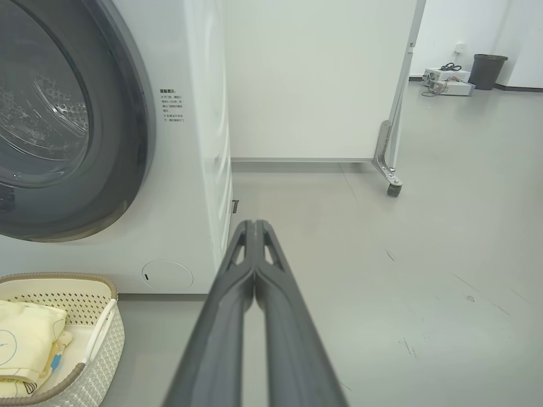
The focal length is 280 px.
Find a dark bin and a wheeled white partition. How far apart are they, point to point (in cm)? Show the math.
Dark bin: at (489, 70), depth: about 222.2 cm
Wheeled white partition: at (322, 79), depth: about 91.9 cm
Difference in the image plane: about 197.9 cm
Depth difference = 222.2 - 91.9 = 130.3 cm
Distance = sqrt(difference in the image plane^2 + depth difference^2) = sqrt(197.9^2 + 130.3^2) = 236.9 cm
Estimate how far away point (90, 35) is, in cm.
30.6
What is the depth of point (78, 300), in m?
0.557
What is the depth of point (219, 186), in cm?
58.4
